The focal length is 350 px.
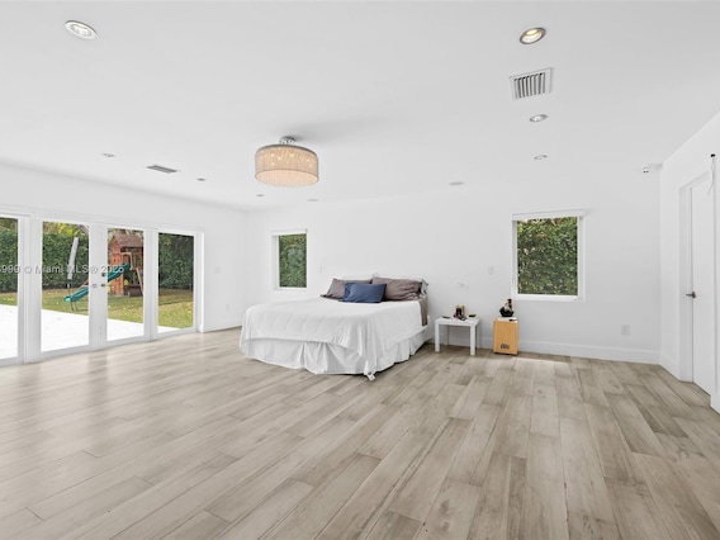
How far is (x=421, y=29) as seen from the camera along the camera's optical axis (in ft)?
5.99

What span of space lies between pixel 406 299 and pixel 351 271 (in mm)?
1428

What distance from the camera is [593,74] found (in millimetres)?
2208

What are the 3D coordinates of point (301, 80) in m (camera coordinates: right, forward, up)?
(-0.39, 2.33, 1.25)

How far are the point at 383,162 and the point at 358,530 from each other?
138 inches

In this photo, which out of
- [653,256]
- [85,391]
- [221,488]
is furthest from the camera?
[653,256]

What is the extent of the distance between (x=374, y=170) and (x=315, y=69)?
7.31 feet

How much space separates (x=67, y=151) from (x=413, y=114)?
11.8 feet

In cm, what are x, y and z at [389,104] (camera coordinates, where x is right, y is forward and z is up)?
(23, 266, 126)

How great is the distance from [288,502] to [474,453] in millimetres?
1163

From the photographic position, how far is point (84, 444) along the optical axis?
7.73 feet

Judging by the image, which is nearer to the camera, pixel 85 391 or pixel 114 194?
pixel 85 391

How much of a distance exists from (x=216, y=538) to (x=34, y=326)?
4578 mm

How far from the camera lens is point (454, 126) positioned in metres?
3.05

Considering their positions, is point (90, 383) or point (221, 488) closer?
point (221, 488)

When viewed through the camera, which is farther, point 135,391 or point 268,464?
point 135,391

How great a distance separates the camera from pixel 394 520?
1612 mm

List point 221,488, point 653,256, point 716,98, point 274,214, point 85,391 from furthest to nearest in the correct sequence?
point 274,214, point 653,256, point 85,391, point 716,98, point 221,488

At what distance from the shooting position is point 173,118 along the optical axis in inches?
115

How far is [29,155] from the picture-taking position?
3868 millimetres

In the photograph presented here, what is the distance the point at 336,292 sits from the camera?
19.0 feet

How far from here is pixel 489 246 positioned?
16.8 feet

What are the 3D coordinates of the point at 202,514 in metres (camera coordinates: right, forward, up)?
(-0.74, 1.67, -1.15)
